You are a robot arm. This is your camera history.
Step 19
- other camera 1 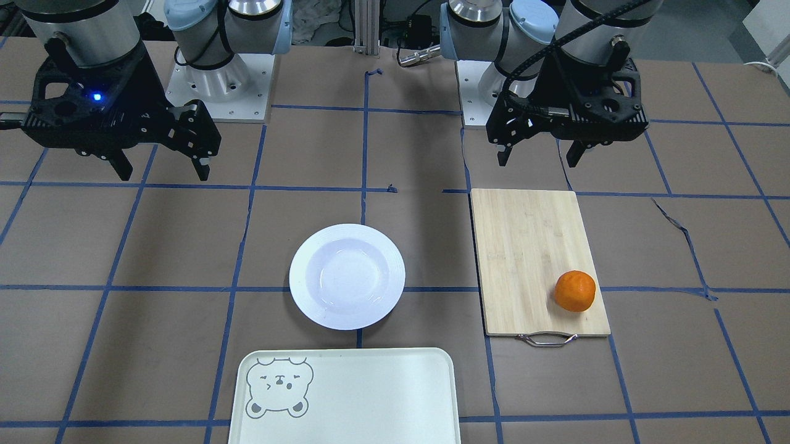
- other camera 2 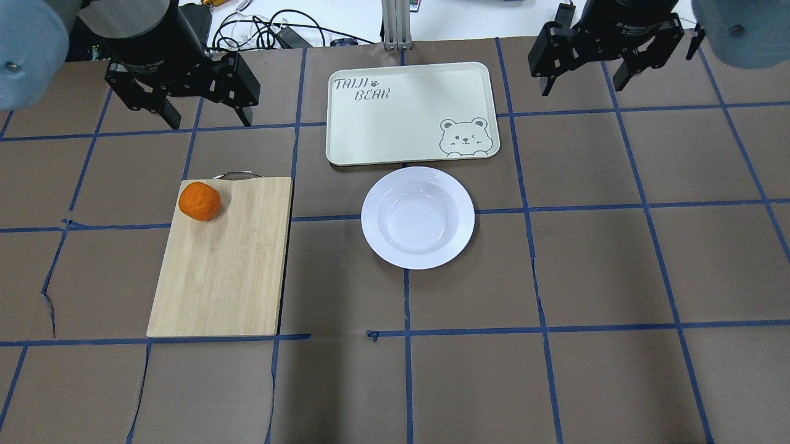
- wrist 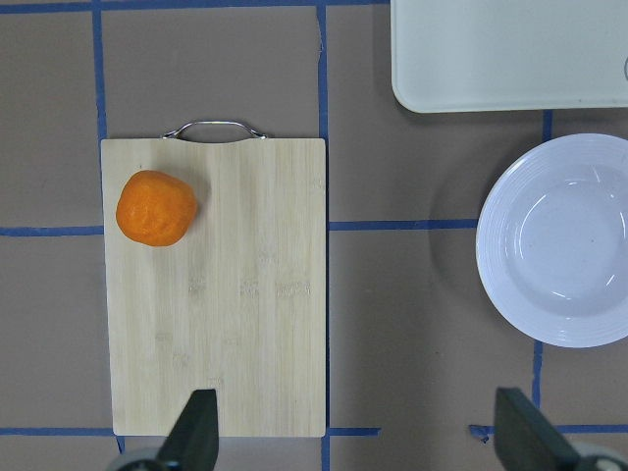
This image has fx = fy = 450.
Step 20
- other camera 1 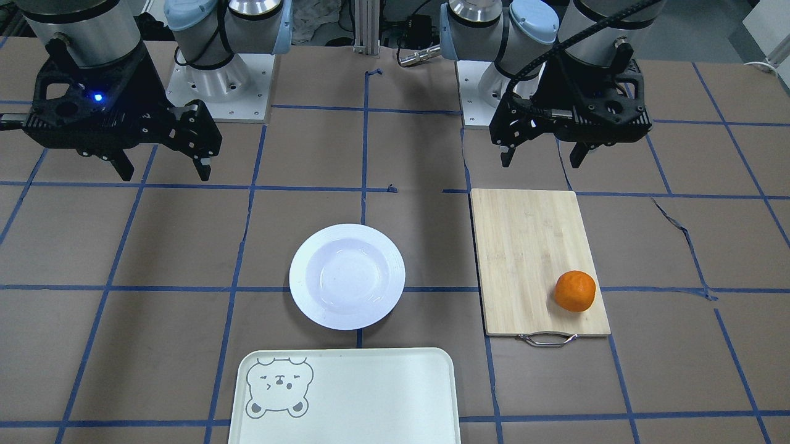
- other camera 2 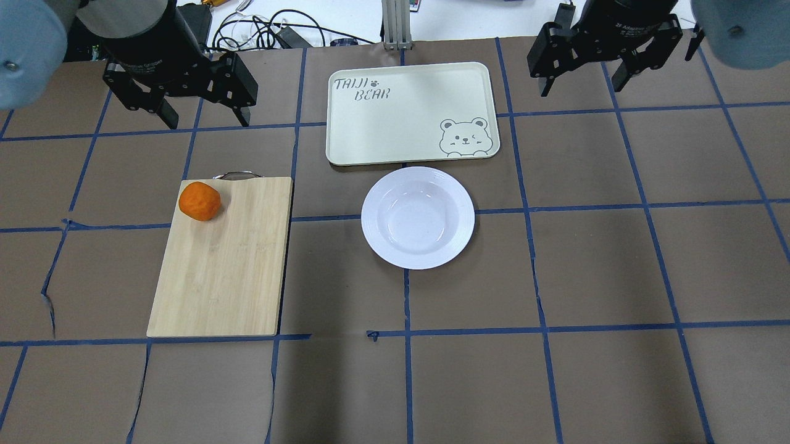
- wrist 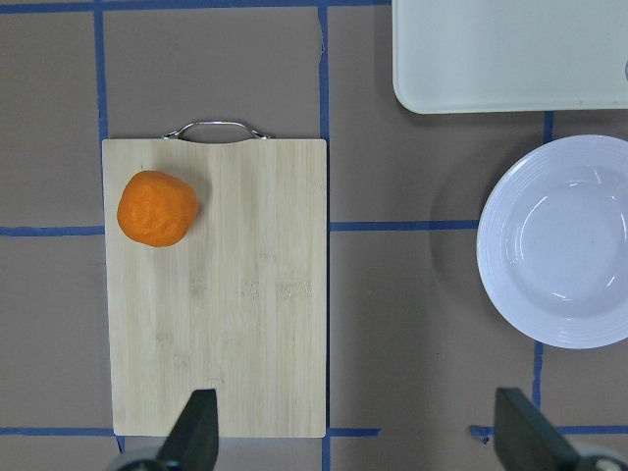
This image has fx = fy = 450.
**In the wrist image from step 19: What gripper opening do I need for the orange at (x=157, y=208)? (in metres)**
approximately 0.071 metres

